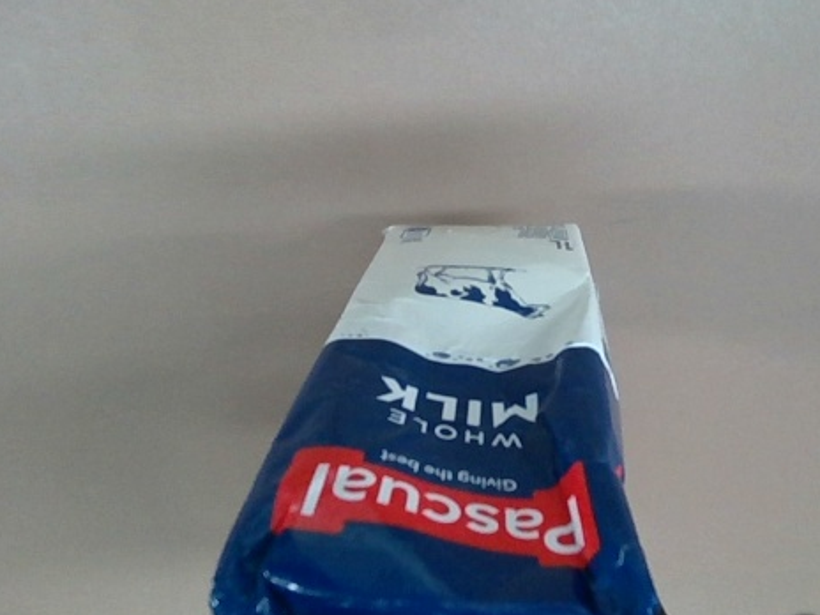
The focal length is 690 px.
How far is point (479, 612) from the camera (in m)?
0.10
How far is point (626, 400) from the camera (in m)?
0.41
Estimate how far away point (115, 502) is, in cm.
45.0
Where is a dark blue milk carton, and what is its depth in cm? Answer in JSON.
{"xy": [433, 582], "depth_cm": 9.9}
